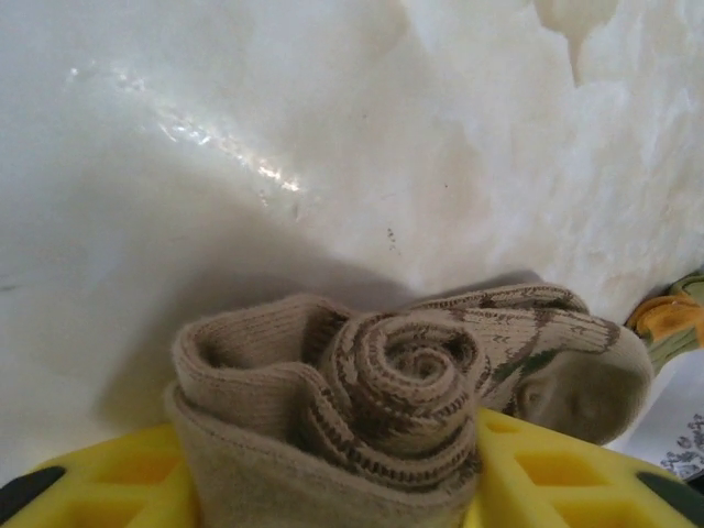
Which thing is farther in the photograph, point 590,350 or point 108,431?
point 590,350

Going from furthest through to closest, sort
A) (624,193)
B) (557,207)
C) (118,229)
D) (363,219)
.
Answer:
(624,193) → (557,207) → (363,219) → (118,229)

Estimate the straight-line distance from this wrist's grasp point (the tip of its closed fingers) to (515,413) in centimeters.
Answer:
8.8

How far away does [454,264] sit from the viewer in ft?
0.377

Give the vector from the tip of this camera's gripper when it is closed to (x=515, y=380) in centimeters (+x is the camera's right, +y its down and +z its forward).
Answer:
(5.5, 0.3, 4.8)

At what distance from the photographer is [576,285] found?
17.8 cm

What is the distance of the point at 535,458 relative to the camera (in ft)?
0.233

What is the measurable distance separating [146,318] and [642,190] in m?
0.193

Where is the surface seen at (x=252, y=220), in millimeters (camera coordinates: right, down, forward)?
(-15, -8, 72)

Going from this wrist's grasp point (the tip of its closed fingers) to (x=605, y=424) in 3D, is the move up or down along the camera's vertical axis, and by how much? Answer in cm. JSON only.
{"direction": "down", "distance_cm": 2.2}

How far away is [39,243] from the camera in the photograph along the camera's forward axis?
0.178 ft

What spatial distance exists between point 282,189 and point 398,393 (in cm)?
3.7

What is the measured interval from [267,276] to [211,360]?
20 mm

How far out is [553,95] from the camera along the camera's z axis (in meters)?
0.108

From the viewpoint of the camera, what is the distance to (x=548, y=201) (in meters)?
0.131

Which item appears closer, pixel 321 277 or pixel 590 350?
pixel 321 277

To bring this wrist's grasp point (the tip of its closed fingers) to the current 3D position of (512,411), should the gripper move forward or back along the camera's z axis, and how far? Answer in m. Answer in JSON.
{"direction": "forward", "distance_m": 0.061}

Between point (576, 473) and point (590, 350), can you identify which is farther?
point (590, 350)

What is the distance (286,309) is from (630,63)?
0.125 m

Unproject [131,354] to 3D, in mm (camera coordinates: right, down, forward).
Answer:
(-34, 14, 69)

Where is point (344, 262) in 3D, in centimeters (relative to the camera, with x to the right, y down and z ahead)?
(0.0, -0.1, 8.9)

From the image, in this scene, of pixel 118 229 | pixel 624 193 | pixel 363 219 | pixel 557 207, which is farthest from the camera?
pixel 624 193

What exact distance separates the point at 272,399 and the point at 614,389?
13.7cm

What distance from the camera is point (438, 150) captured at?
0.092 metres

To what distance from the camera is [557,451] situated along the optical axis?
71mm

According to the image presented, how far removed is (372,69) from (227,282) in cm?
4.4

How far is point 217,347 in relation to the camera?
0.066 m
